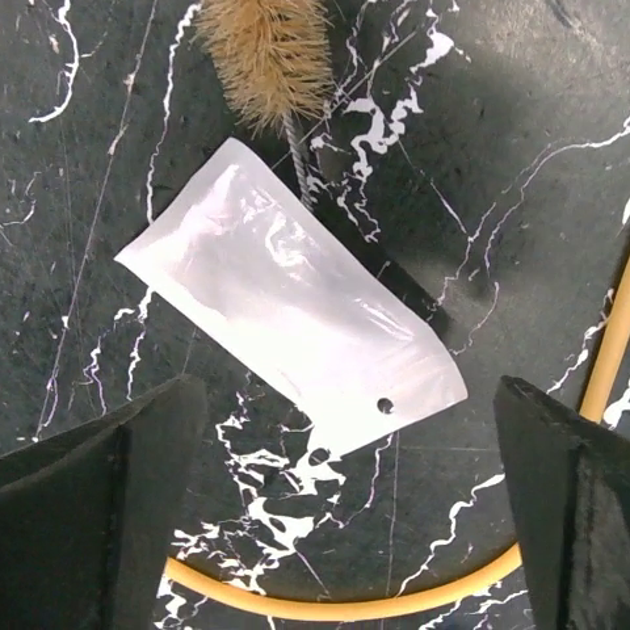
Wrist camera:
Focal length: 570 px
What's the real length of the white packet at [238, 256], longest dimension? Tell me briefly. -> It comes to about 9.6 cm.
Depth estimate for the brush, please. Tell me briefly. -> Roughly 11.8 cm from the viewpoint.
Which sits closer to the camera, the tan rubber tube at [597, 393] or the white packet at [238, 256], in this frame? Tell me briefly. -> The white packet, it seems.
